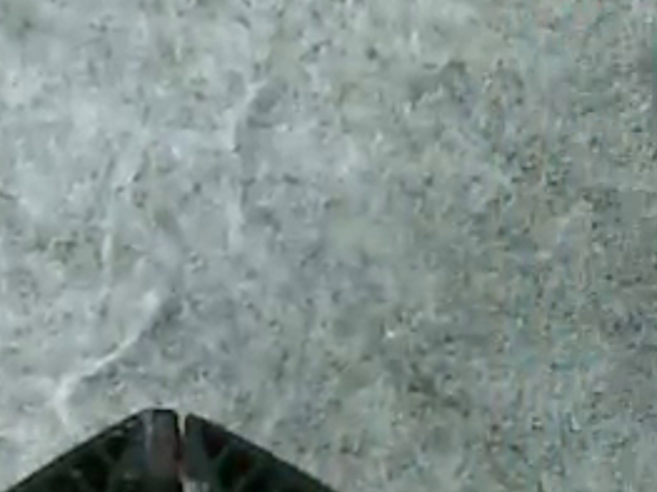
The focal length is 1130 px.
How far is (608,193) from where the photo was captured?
15.2 cm

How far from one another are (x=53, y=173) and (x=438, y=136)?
49mm

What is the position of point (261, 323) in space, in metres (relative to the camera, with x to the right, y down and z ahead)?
(-0.008, 0.010, 0.142)

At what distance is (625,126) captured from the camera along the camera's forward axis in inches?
6.02

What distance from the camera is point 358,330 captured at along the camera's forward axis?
0.145 meters

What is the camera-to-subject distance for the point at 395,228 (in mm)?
146

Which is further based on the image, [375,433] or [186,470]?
[375,433]

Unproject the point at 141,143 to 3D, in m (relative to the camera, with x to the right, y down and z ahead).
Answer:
(-0.023, -0.013, 0.139)

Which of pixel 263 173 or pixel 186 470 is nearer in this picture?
pixel 186 470

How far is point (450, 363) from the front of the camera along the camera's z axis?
0.148m

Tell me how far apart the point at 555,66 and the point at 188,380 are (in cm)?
6.2

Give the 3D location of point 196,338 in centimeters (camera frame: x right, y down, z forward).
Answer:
(-1.6, 1.2, 14.0)

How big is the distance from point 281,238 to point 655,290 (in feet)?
0.165

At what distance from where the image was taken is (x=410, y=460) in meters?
0.146

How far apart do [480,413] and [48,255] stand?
5.9 cm

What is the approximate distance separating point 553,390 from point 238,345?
0.137 feet

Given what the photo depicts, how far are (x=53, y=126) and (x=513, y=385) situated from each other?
0.220 feet

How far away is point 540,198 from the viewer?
0.493ft

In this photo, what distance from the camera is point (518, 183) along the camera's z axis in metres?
0.150

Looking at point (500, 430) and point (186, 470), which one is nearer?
point (186, 470)

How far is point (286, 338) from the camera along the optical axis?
0.469ft
